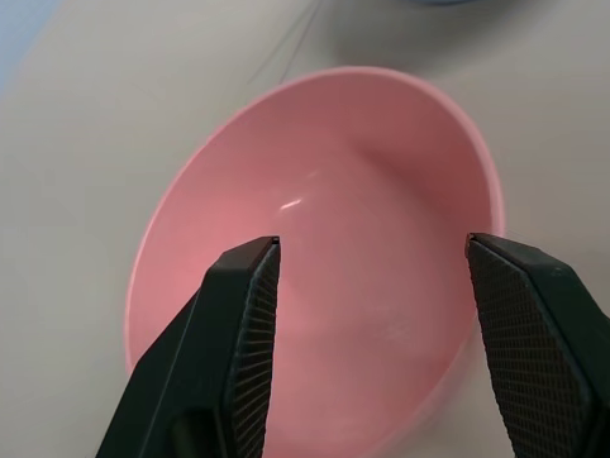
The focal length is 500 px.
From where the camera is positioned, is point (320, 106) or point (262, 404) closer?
point (262, 404)

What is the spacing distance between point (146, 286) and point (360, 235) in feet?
0.283

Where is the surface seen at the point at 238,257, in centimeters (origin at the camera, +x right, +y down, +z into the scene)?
(-1.1, 0.5, 8.7)

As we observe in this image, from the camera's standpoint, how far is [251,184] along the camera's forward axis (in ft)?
0.719

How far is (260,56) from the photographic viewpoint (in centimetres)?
28.6

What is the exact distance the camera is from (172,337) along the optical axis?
7.0 cm

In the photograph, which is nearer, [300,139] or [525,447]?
[525,447]

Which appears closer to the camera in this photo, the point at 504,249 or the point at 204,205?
the point at 504,249

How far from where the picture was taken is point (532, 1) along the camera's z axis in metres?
0.194

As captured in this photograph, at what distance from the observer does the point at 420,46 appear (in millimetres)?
218

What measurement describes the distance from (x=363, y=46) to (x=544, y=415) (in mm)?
207

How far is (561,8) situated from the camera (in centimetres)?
18.5

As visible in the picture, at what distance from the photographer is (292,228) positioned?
21.7 cm

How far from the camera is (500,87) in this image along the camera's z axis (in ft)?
0.608

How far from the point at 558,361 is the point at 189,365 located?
47 millimetres

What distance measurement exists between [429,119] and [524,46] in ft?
0.198

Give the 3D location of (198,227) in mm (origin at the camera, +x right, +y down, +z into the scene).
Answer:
(-45, -1, 214)

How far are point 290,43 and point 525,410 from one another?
24.3 centimetres

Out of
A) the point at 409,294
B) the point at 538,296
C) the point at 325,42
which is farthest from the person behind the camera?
the point at 325,42

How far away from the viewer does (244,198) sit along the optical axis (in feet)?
0.723

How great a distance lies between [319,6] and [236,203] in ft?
0.430

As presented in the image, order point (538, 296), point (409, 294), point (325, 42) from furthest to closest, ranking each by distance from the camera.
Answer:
point (325, 42), point (409, 294), point (538, 296)

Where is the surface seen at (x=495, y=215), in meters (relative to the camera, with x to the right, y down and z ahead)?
(0.055, -0.004, 0.141)
